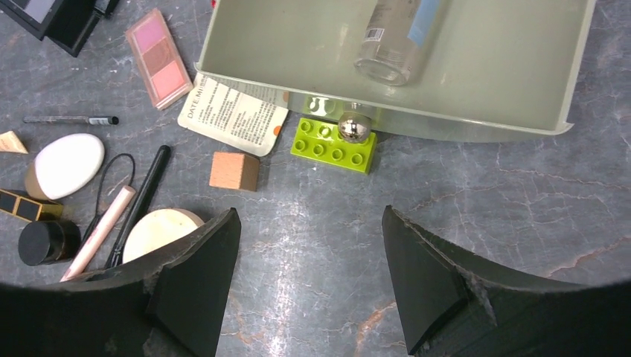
Query: how far away is the green brick from the camera in this shot
[inches]
Result: Estimated at 10.0 inches.
Query: Sideways distance, fingertips to the small compact at column 62, row 20? [inches]
Result: I'd say 10.9 inches to the left.
Query: Which way is the wooden block at column 235, row 166, left or right of the gripper jaws?
Result: Going by the photo, left.
Query: remaining TCP advance to the wooden block at column 235, row 166? [inches]
Result: Still 3.7 inches.
Query: How far does the hand have to reach forward to get level with the small compact at column 62, row 20? [inches]
Result: Roughly 11.0 inches ahead of the tips.
